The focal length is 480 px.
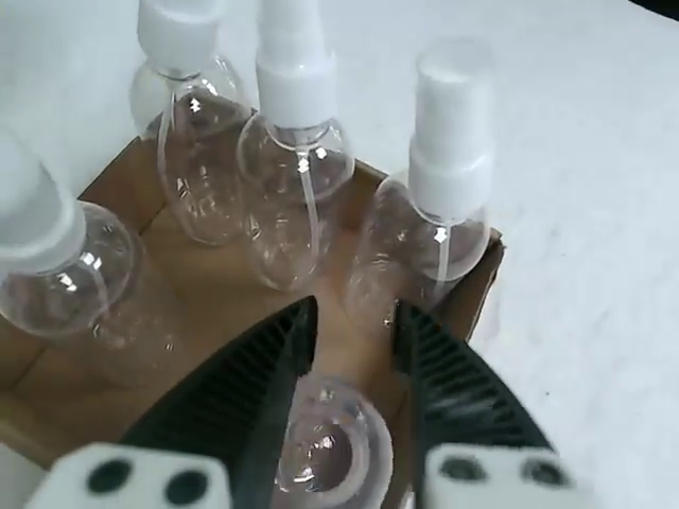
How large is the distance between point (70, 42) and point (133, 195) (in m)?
0.154

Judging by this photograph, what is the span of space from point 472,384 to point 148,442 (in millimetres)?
63

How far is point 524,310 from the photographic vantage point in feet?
0.843

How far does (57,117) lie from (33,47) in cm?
6.6

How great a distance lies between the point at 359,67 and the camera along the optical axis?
33.6 centimetres

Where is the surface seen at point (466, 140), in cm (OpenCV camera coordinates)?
(3.1, -3.0, 12.6)

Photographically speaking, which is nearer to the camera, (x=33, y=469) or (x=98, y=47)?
(x=33, y=469)

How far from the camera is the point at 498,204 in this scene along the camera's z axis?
0.949ft

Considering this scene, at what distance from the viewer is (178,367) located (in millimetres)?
231

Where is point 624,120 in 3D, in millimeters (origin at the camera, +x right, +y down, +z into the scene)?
(193, -95, 338)

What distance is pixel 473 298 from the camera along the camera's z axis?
221 millimetres

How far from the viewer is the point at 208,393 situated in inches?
3.82

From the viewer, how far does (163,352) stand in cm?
22.0

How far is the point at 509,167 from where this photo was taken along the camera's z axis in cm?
30.5

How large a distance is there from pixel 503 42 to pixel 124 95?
0.271 m

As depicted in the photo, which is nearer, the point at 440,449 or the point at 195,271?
the point at 440,449

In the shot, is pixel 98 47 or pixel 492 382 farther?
pixel 98 47

